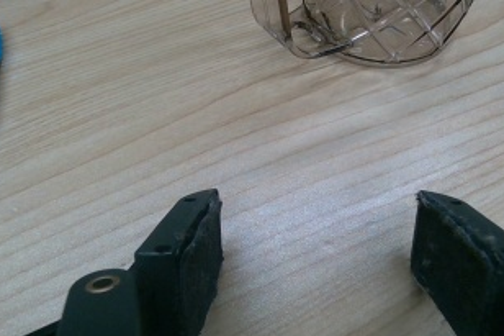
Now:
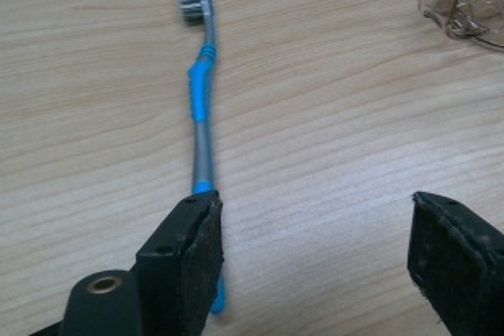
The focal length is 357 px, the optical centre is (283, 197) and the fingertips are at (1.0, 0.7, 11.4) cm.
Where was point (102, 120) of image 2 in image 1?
out of view
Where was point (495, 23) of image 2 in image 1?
[356, 34]
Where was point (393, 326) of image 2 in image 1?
out of view
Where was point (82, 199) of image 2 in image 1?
out of view
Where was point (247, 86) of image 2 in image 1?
[33, 150]
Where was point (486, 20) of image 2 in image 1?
[347, 30]
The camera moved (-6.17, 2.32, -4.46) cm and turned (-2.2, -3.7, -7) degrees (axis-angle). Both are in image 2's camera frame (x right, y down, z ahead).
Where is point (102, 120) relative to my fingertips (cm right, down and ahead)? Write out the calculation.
Match in image 1: out of view, so can't triangulate
Estimated depth ≈ 16.5 cm
Right of the camera = (x - centre x) * depth / focal length = (102 - 283) * 16.5 / 357 = -8.4 cm
Down from the camera = (y - centre y) * depth / focal length = (120 - 197) * 16.5 / 357 = -3.6 cm
Offset = (right, down, depth) - fingertips = (-8.4, -3.6, 16.5) - (1.0, 0.7, 11.4) = (-9.4, -4.3, 5.1) cm
If I closed now, would that point be between the fingertips? no
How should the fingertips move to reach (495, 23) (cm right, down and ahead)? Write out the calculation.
Match in image 1: (356, 34)
Lens distortion: small
With the camera's turn undone = (356, 34) rotated by (2.2, 3.7, 7) degrees = (403, 26)
Parallax in x = 403 - 495 = -92 px
Pixels from centre = 403 - 283 = 120 px
Depth = (focal length * move right - pixels from centre * move ahead) / parallax = (357 * (-6.17) - 120 * (-4.46)) / (-92) = (-2202.69 - (-535.2)) / (-92) = -1667.49 / (-92) = 18.1 cm
Right of the camera ≈ 10.9 cm
Down from the camera ≈ -8.9 cm
Offset = (right, down, depth) - fingertips = (10.9, -8.9, 18.1) - (1.0, 0.7, 11.4) = (9.9, -9.6, 6.7) cm
If I closed now, would that point be between the fingertips? no
